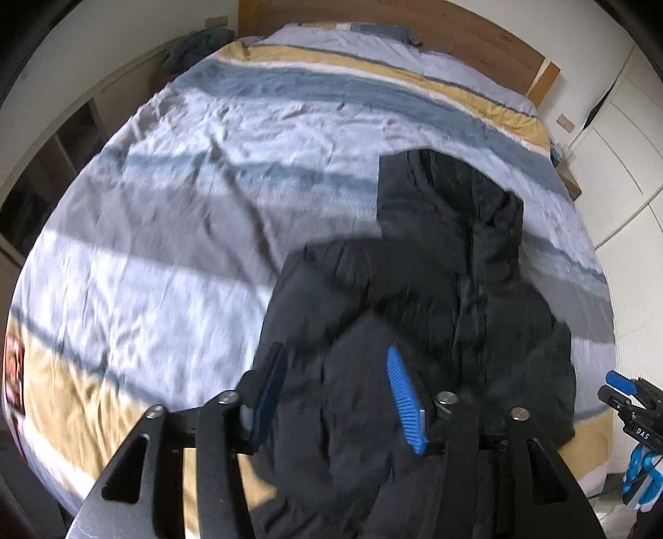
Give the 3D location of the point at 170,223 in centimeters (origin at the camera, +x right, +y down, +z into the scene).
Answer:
(-27.8, -10.0, 35.4)

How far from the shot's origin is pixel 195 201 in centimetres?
38.0

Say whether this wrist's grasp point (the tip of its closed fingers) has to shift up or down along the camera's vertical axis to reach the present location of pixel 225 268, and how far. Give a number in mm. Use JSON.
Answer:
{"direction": "up", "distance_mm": 55}

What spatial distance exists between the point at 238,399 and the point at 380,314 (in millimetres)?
250

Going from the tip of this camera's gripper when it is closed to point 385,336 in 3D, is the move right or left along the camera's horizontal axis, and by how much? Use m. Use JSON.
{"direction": "right", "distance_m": 0.048}

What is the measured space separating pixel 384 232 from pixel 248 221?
0.211 metres

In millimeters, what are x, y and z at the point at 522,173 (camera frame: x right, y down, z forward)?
(637, -375, 643)

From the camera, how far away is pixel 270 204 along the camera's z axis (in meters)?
0.407

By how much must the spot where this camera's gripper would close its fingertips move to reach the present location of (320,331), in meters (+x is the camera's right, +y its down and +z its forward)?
(-0.016, 0.013, 0.118)

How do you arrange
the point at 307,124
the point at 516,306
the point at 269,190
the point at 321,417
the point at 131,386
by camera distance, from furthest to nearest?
the point at 307,124 → the point at 269,190 → the point at 516,306 → the point at 131,386 → the point at 321,417

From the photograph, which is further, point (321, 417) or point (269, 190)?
point (269, 190)

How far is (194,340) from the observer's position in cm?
29.2

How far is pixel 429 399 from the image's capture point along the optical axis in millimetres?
75

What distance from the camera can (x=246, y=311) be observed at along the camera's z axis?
0.323m

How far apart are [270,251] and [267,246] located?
11 millimetres

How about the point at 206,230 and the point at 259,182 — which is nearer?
the point at 206,230

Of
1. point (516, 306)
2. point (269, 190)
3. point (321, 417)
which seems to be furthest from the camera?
point (269, 190)

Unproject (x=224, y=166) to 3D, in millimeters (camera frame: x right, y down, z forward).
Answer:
(-217, -225, 426)

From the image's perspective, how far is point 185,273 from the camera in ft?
1.069

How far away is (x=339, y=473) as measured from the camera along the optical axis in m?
0.176

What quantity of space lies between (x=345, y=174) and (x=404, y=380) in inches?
17.79

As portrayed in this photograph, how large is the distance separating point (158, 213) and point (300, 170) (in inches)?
10.89

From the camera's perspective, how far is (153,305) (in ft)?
0.974

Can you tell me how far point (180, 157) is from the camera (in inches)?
16.59

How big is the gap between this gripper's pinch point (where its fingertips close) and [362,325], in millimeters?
124

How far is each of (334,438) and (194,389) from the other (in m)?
0.189

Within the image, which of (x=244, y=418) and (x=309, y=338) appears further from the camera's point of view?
(x=309, y=338)
